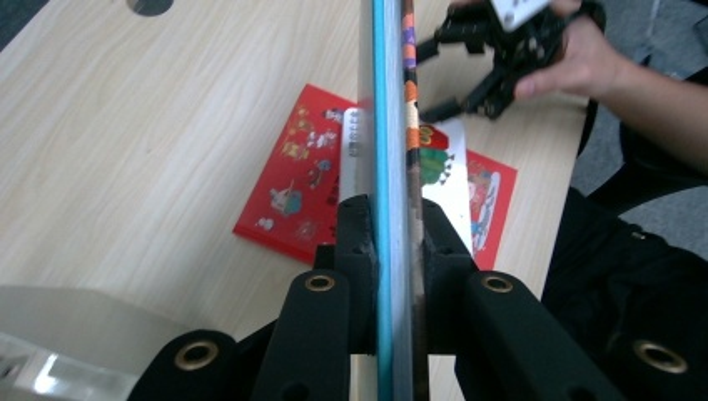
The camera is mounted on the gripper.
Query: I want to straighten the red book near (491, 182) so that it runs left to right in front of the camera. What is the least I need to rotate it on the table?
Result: 86 degrees
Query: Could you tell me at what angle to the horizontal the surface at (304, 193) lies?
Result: 1 degree
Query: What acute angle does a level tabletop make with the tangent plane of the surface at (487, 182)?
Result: 1 degree
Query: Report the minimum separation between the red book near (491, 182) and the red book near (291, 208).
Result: 0.13 m
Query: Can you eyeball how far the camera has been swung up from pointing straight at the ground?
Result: 18 degrees
